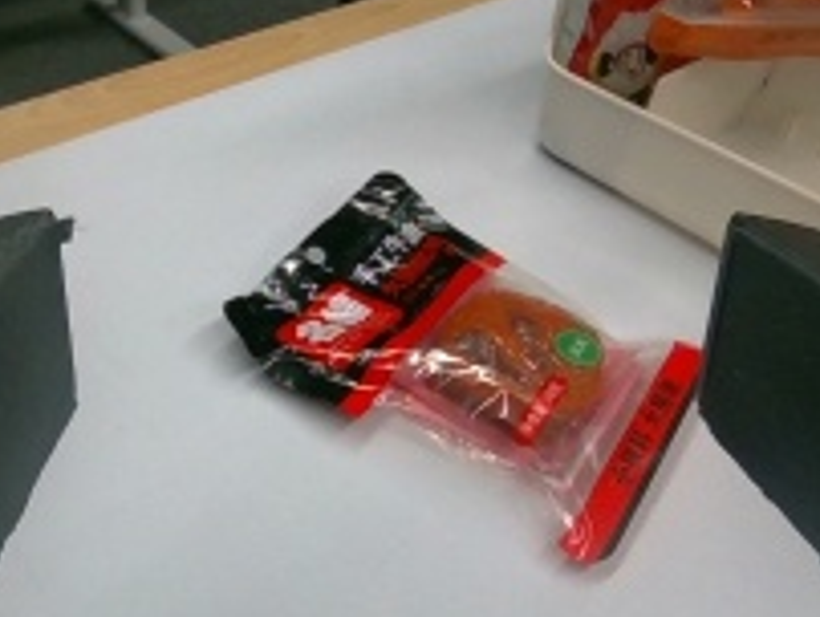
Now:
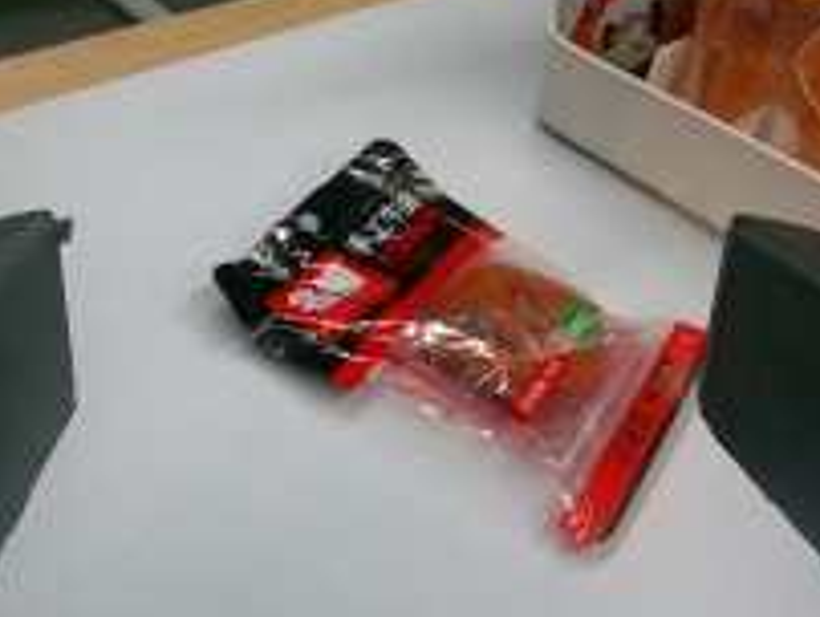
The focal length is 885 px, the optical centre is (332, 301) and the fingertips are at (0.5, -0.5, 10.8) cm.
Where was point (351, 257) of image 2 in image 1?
[357, 289]
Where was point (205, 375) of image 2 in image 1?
[216, 406]
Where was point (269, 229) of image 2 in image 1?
[278, 263]
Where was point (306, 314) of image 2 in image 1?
[314, 345]
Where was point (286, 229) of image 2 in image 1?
[294, 262]
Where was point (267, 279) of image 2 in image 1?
[275, 311]
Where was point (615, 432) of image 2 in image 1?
[614, 453]
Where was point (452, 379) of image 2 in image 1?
[455, 404]
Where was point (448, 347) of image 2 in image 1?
[451, 373]
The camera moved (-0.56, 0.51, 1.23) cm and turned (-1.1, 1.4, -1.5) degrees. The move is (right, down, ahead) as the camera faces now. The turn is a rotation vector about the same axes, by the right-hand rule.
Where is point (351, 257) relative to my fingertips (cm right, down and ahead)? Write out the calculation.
Same point in image 1: (357, 289)
Lens distortion: small
Corrected for the turn = (357, 289) rotated by (1.1, -1.4, 1.5) degrees = (336, 272)
Shift in x = 336 - 351 = -15 px
Pixels from centre = 336 - 332 = 4 px
Depth = (focal length * move right - pixels from centre * move ahead) / shift = (885 * (-0.56) - 4 * 1.23) / (-15) = (-495.6 - 4.92) / (-15) = -500.52 / (-15) = 33.4 cm
Right of the camera = (x - centre x) * depth / focal length = (351 - 332) * 33.4 / 885 = 0.7 cm
Down from the camera = (y - centre y) * depth / focal length = (257 - 301) * 33.4 / 885 = -1.7 cm
Offset = (right, down, depth) - fingertips = (0.7, -1.7, 33.4) - (0.5, -0.5, 10.8) = (0.2, -1.2, 22.6) cm
Between the fingers? no
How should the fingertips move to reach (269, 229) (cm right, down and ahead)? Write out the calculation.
Same point in image 1: (278, 263)
Lens distortion: small
Corrected for the turn = (278, 263) rotated by (1.1, -1.4, 1.5) degrees = (257, 244)
Shift in y = 244 - 229 = 15 px
Pixels from centre = 244 - 301 = -57 px
Depth = (focal length * move down - pixels from centre * move ahead) / shift = (885 * 0.51 - (-57) * 1.23) / 15 = (451.35 - (-70.11)) / 15 = 521.46 / 15 = 34.8 cm
Right of the camera = (x - centre x) * depth / focal length = (269 - 332) * 34.8 / 885 = -2.5 cm
Down from the camera = (y - centre y) * depth / focal length = (229 - 301) * 34.8 / 885 = -2.8 cm
Offset = (right, down, depth) - fingertips = (-2.5, -2.8, 34.8) - (0.5, -0.5, 10.8) = (-3.0, -2.3, 24.0) cm
Between the fingers? no
